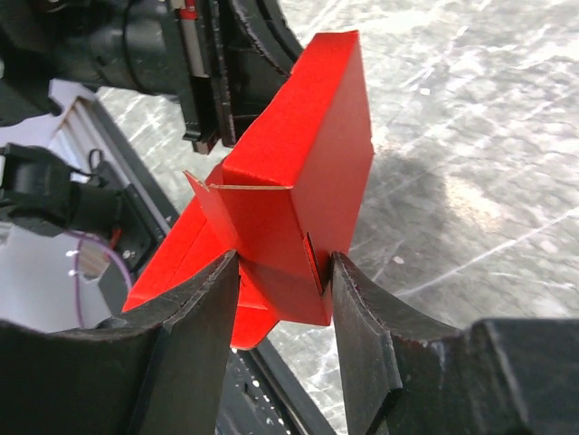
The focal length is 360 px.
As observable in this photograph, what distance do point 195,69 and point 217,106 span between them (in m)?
0.03

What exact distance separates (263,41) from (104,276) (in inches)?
16.33

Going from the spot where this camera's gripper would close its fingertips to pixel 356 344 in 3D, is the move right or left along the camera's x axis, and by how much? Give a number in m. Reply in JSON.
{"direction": "right", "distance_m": 0.019}

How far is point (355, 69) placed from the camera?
6.89 inches

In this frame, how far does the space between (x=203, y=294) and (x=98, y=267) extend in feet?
1.52

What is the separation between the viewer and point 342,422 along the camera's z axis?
27.4cm

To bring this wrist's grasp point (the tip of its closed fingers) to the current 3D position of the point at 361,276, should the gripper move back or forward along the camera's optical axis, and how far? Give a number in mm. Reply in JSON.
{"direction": "back", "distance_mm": 37}

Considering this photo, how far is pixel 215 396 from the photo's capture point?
107 millimetres

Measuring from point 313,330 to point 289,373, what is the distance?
0.04m

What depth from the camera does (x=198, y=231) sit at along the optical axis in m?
0.22

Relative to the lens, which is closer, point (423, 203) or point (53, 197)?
point (423, 203)

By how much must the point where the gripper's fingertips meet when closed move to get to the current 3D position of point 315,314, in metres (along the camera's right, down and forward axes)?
(0.014, 0.027, 0.014)

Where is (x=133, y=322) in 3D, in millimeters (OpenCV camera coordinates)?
(-34, 23, 75)

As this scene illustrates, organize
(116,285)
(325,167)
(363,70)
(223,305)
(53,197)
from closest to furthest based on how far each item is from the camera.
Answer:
1. (223,305)
2. (325,167)
3. (363,70)
4. (53,197)
5. (116,285)

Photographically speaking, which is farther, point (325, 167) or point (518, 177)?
point (518, 177)

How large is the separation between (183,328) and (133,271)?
40.6 cm

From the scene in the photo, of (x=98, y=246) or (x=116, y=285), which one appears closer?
(x=116, y=285)

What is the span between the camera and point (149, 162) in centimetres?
48.6

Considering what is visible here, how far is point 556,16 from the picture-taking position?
256 millimetres

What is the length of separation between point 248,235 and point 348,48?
10.6 cm

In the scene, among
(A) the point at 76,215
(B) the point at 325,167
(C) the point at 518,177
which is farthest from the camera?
(A) the point at 76,215

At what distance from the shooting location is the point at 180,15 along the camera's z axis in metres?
0.17

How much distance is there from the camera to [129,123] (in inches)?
21.09

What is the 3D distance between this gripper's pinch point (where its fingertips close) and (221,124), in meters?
0.10

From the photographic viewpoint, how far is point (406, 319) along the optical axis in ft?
0.26

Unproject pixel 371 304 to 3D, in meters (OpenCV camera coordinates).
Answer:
(0.019, 0.022, 0.089)

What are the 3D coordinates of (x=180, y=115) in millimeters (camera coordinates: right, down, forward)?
(-154, -133, 471)
